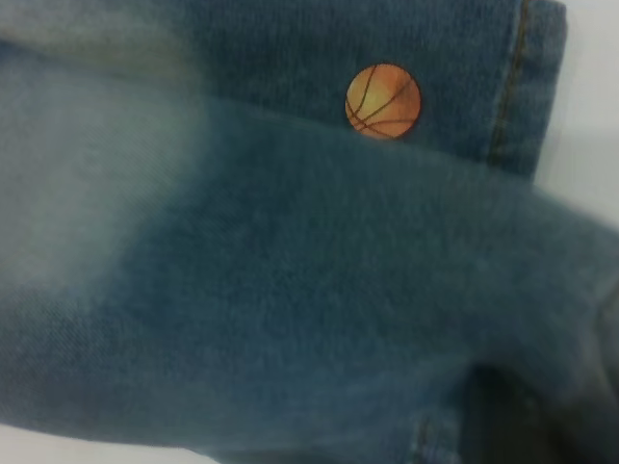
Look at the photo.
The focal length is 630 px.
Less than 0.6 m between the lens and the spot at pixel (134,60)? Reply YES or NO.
YES.
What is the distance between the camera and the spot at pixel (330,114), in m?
0.256 m.
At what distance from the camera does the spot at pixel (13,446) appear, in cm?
28.9 cm.
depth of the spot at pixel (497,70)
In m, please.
0.248 m.
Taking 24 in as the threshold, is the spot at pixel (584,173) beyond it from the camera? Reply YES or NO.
NO.
